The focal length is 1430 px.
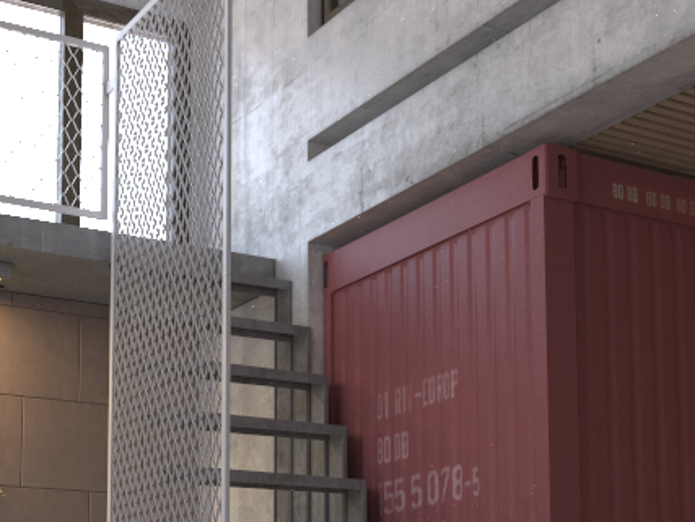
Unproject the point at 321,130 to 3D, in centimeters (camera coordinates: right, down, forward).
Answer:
(-13, -67, 774)

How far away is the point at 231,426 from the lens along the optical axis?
6966 mm

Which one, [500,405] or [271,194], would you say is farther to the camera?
[271,194]

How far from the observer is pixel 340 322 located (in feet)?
24.6

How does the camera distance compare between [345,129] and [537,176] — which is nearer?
[537,176]

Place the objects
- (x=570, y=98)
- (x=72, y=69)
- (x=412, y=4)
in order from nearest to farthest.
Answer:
(x=570, y=98)
(x=412, y=4)
(x=72, y=69)

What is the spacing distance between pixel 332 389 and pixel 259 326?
1.65 ft

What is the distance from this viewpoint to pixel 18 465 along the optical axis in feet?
25.6

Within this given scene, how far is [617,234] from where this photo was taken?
6.31 m

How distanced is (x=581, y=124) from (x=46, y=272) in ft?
10.1

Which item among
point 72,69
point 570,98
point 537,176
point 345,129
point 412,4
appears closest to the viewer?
point 570,98

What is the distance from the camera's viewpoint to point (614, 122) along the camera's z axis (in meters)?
6.11

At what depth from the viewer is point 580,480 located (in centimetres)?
588

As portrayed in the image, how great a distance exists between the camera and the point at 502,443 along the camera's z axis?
20.1ft

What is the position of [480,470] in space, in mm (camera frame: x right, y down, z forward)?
(588, 918, 6225)

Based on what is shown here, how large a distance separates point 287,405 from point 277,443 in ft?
0.72

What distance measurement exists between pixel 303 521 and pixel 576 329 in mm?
2041

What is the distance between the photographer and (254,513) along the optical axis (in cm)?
782

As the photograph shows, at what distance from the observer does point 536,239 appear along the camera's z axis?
611cm

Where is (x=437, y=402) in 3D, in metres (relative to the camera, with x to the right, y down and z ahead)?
(0.42, 0.65, 6.62)

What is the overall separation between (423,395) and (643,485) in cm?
119

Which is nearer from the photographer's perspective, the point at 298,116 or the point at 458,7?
the point at 458,7

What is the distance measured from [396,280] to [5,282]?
2220mm
